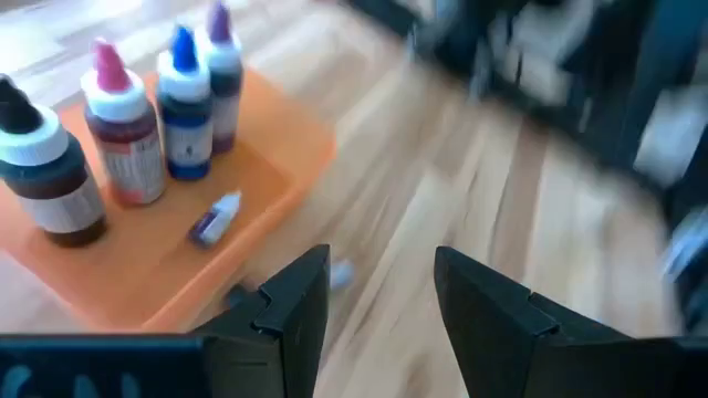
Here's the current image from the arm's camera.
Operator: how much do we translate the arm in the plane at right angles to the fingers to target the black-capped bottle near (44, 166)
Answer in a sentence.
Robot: Move the gripper 15.8 cm left and 1.4 cm up.
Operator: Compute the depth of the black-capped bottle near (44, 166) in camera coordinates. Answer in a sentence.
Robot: Its depth is about 16.8 cm.
